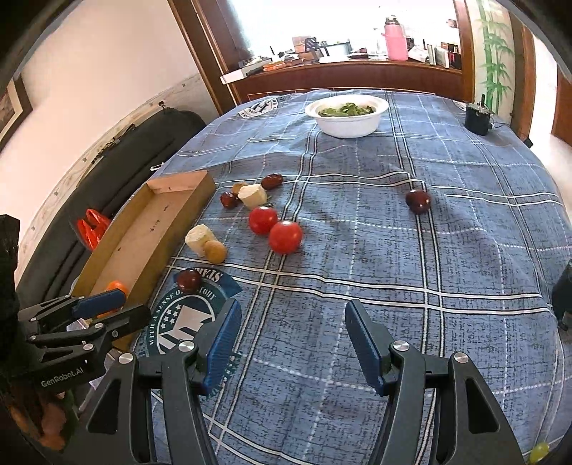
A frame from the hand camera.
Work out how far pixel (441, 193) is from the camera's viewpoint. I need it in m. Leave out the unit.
0.203
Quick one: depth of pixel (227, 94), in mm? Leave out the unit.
1249
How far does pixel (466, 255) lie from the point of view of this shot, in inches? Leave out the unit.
6.5
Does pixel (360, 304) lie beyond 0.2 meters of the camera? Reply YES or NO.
NO.
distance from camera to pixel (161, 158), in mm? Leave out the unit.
1064
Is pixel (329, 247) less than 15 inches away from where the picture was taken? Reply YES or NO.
YES.
